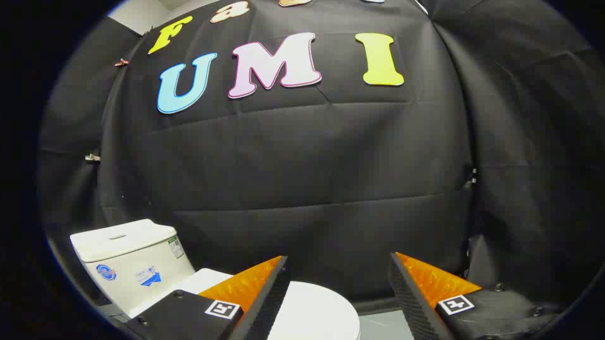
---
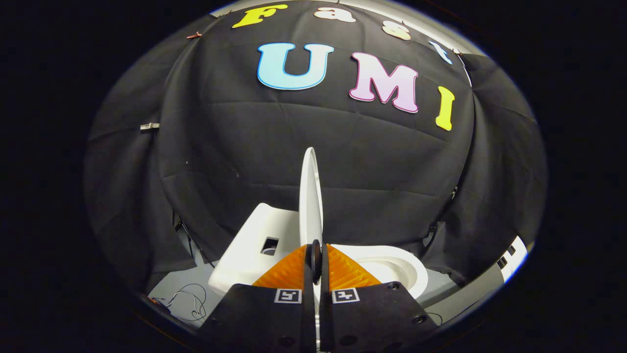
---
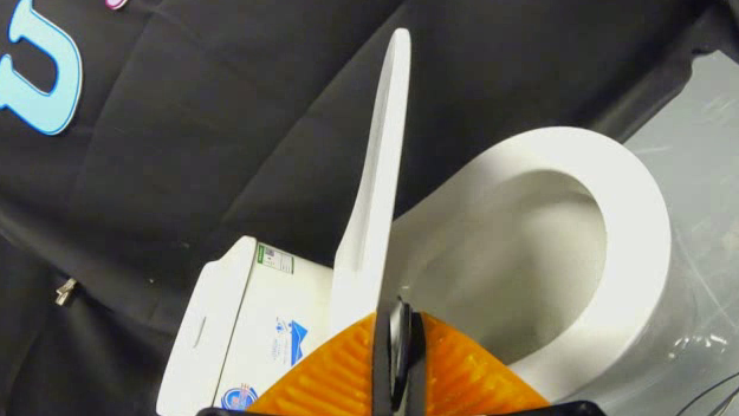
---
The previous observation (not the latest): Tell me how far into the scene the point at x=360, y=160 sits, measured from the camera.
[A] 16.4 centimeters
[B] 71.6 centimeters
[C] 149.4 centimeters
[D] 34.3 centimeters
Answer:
[B]
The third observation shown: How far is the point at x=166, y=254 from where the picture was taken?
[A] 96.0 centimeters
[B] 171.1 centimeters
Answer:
[A]
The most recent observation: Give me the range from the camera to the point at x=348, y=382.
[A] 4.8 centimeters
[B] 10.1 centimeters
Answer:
[B]
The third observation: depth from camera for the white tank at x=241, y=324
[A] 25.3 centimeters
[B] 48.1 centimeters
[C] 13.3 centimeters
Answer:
[B]
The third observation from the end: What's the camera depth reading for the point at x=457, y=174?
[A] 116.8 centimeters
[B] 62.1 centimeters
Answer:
[B]
